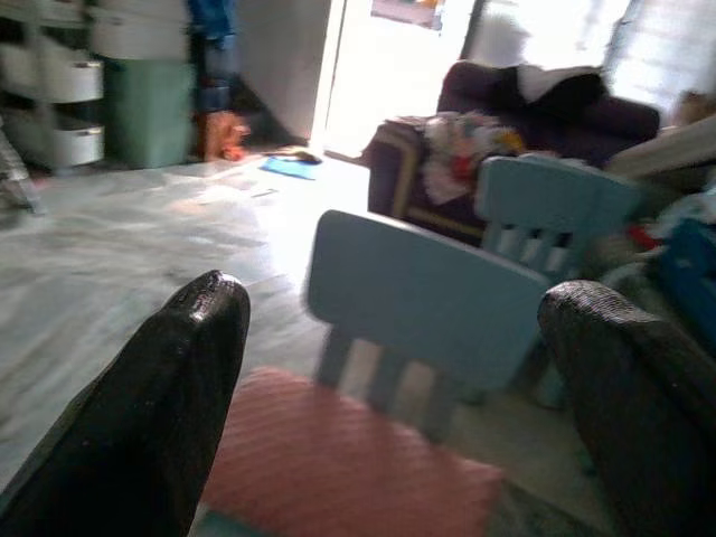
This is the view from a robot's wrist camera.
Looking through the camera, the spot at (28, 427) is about 951 mm away.
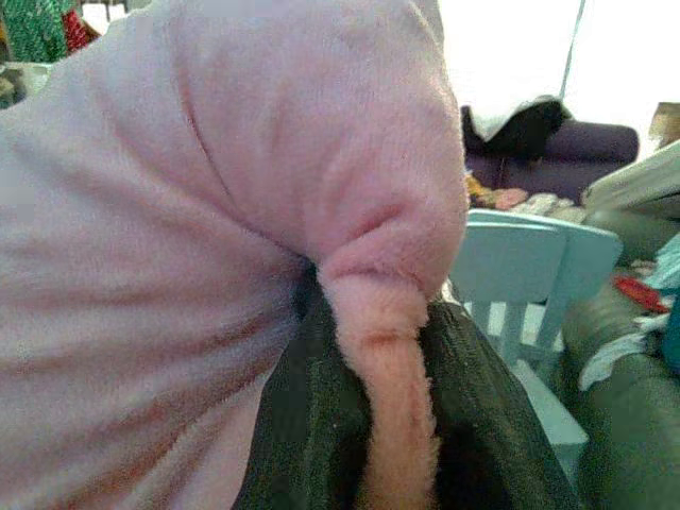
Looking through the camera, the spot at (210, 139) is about 93 mm away.
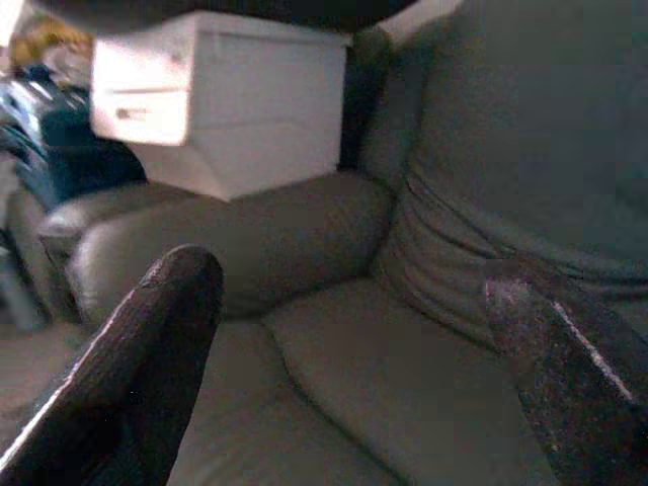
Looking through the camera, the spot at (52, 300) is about 924 mm away.
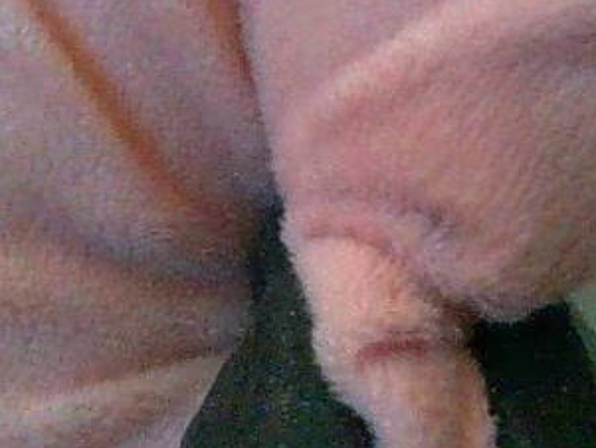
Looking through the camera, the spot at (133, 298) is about 95 mm away.
